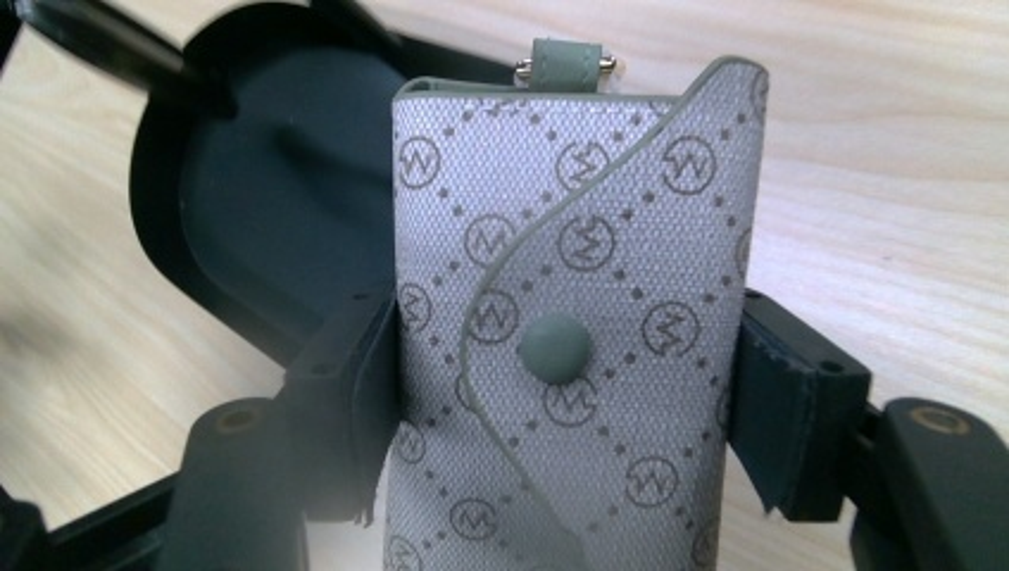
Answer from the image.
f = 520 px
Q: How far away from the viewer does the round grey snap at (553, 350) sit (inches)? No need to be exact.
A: 3in.
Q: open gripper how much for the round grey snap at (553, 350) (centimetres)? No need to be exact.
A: 1cm.
